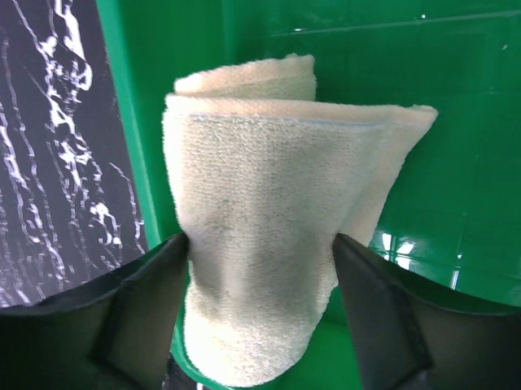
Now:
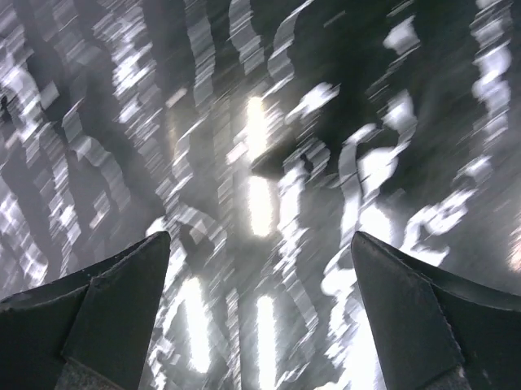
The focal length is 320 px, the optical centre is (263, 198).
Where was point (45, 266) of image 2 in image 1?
hidden
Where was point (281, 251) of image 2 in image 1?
out of view
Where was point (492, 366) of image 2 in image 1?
on the gripper
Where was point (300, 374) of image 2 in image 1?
out of view
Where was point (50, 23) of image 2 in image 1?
[77, 240]
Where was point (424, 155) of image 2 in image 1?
out of view
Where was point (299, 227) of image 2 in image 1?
out of view
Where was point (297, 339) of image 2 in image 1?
out of view
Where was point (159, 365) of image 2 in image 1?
out of view
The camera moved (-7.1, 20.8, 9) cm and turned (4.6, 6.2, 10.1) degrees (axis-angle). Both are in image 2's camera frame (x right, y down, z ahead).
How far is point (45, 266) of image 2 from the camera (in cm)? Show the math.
Same point in image 1: hidden, so can't triangulate
Depth ≈ 29.0 cm
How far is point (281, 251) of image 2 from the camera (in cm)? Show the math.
Same point in image 1: out of view, so can't triangulate
Depth ≈ 20.3 cm
